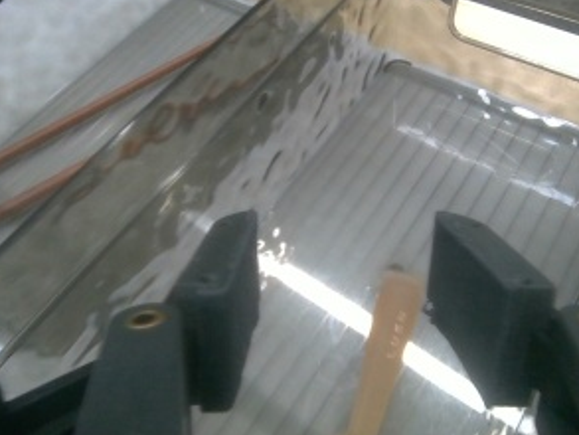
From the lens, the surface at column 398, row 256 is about 210 millimeters away.
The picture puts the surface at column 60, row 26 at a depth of 283 millimeters.
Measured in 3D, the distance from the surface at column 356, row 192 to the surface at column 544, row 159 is 102 millimeters.
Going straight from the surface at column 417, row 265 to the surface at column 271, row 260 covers 72 millimeters.
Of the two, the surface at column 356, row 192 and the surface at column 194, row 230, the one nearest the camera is the surface at column 194, row 230.
